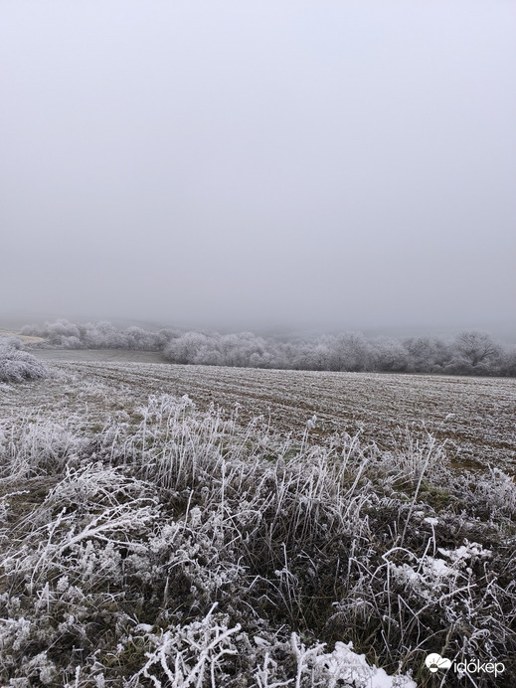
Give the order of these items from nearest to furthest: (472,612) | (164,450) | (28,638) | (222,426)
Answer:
(28,638) < (472,612) < (164,450) < (222,426)

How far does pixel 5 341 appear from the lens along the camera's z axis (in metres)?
27.6

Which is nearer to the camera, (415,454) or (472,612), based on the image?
(472,612)

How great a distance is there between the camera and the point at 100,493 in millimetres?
3520

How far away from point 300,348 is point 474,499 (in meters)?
39.6

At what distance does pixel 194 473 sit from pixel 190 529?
126cm

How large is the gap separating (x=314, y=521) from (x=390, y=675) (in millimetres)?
1344

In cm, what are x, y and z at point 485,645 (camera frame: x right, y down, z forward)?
(156, 206, 212)

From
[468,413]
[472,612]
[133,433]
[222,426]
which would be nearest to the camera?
[472,612]

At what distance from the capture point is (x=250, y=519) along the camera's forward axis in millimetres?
3213

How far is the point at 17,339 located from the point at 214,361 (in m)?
20.7

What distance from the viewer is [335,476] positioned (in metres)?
4.25

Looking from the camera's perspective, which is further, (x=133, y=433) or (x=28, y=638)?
(x=133, y=433)

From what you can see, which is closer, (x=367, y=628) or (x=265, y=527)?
(x=367, y=628)

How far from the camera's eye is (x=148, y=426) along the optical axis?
632cm

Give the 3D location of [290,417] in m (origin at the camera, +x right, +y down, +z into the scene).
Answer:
(0.94, 2.10, 8.91)

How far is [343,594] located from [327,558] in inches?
14.9

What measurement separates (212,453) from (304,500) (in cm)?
165

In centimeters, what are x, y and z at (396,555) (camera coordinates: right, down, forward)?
(131, 201, 294)

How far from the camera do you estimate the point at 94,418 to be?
6770 mm

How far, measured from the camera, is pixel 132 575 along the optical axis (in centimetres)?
248

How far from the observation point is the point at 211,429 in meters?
5.63

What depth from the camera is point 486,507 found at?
3.95m
